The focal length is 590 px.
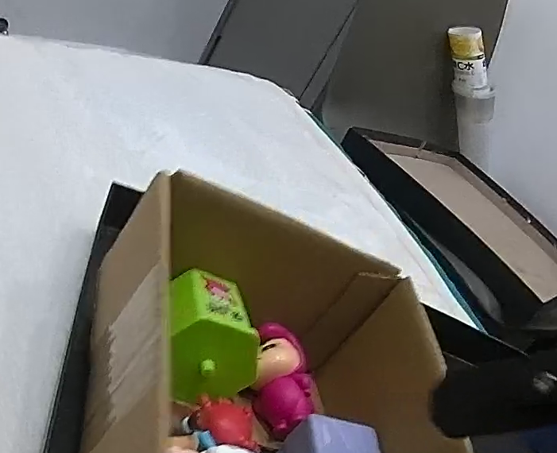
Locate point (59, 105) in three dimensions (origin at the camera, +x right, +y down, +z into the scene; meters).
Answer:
(-0.186, -0.112, 0.494)

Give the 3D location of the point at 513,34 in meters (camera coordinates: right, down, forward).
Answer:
(0.474, -0.389, 1.069)

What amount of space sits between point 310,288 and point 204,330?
8.1cm

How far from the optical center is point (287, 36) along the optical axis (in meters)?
1.51

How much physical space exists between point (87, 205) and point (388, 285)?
211 mm

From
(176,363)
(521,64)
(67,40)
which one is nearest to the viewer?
(176,363)

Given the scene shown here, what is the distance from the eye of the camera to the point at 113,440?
0.18 meters

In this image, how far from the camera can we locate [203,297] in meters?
0.29

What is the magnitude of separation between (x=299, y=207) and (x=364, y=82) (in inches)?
17.35

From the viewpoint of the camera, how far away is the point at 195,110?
1.993 ft

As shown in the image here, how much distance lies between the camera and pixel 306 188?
1.929 feet

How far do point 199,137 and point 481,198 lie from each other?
63.5 centimetres

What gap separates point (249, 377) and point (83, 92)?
0.36m

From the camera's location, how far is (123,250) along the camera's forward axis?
10.49 inches

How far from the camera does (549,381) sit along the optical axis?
0.392 ft

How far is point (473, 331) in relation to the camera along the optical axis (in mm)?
470

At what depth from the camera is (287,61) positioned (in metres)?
1.51

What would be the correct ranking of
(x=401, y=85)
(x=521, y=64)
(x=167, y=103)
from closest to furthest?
(x=167, y=103) < (x=401, y=85) < (x=521, y=64)

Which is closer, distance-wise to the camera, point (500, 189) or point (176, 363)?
point (176, 363)

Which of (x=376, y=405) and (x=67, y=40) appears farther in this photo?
(x=67, y=40)

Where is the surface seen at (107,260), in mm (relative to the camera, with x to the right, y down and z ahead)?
(-83, 16, 283)

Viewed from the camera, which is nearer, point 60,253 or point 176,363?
point 176,363

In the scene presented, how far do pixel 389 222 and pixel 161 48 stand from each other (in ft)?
4.20
